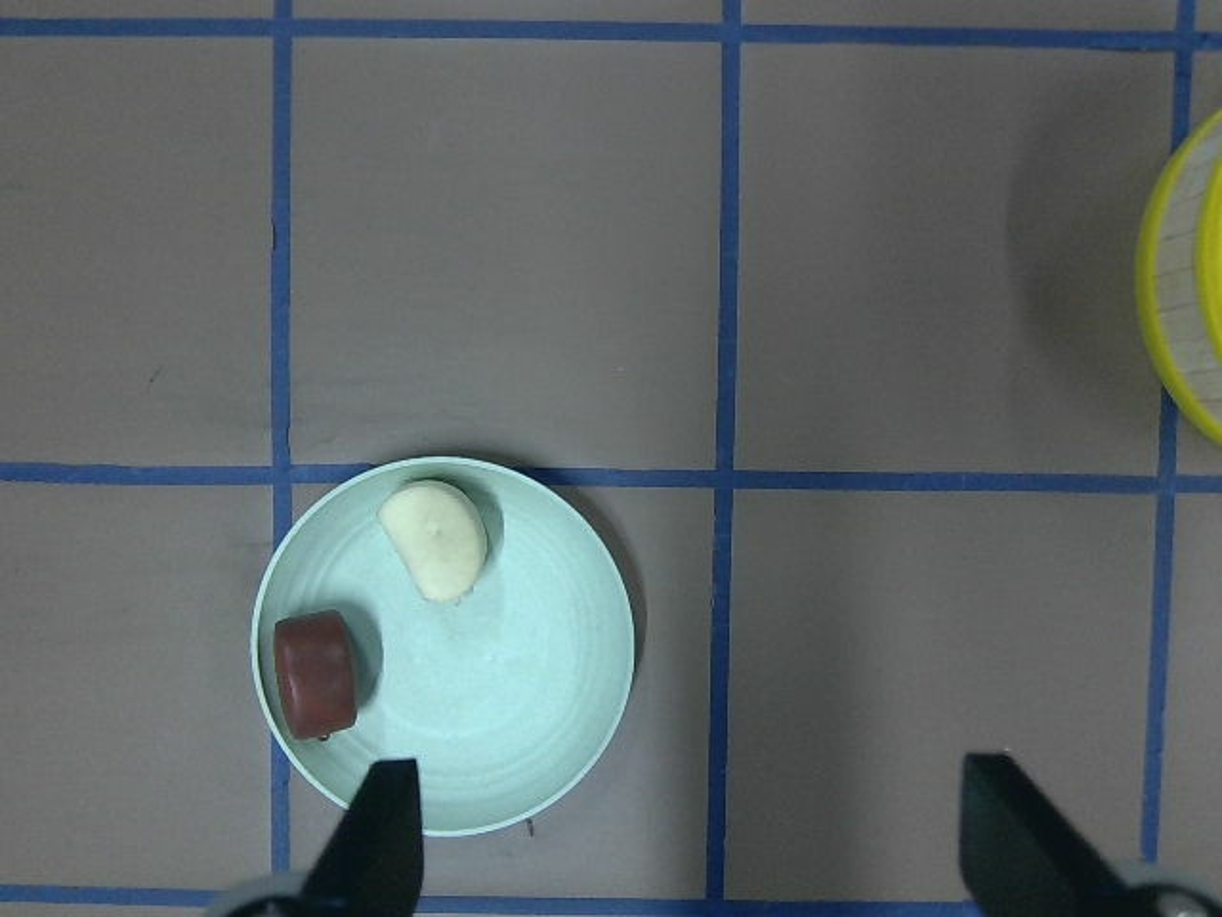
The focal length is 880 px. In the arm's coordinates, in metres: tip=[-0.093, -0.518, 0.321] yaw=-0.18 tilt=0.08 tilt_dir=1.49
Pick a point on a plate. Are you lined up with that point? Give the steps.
Plate: pixel (499, 686)
Where the gripper would land: (644, 551)
Error right in the picture ≈ -0.080 m
Error up in the picture ≈ -0.073 m
Picture right, in the arm's axes = (cos(yaw), sin(yaw)) = (cos(-0.18), sin(-0.18)) = (0.984, -0.179)
Picture up, in the arm's axes = (-sin(yaw), cos(yaw)) = (0.179, 0.984)
Move = error right × picture right + error up × picture up = -0.080 × (0.984, -0.179) + (-0.073) × (0.179, 0.984) = (-0.092, -0.058) m
Goal = tip + move = (-0.093, -0.518) + (-0.092, -0.058) = (-0.185, -0.576) m
Distance to move = √((-0.092)² + (-0.058)²) = 0.109 m
Lined up (within 0.02 m)? 0.109 ≥ 0.02, so no
